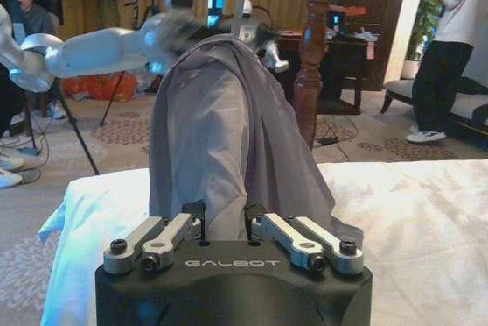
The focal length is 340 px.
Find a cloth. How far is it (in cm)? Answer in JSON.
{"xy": [444, 61], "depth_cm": 292.9}
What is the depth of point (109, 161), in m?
2.364
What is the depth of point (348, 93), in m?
4.494
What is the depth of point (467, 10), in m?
2.797
